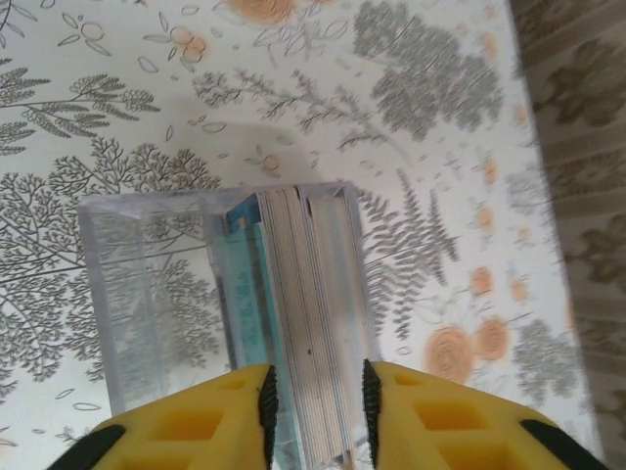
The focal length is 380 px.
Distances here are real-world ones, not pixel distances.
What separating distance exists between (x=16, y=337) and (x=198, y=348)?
0.067 meters

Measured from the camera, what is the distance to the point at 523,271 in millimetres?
277

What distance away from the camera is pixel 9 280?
14.1cm

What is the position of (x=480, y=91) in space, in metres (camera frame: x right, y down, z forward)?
(0.119, -0.103, 0.274)

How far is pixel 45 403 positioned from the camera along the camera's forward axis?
14.3cm

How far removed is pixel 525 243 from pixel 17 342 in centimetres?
30.4

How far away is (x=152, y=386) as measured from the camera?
16.0cm

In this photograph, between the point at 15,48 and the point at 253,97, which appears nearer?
the point at 15,48

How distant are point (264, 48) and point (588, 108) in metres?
0.269

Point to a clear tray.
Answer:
(147,295)

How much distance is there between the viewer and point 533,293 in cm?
28.0

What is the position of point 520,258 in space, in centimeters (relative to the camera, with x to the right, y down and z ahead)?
(14.9, 1.8, 27.7)

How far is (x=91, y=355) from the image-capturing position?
15.1 centimetres

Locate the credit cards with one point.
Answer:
(303, 295)

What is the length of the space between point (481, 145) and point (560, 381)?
0.616ft

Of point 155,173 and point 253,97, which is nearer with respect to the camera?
point 155,173

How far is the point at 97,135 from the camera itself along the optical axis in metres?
0.159

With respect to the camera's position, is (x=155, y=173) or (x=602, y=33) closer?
(x=155, y=173)

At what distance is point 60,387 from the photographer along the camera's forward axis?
145 millimetres
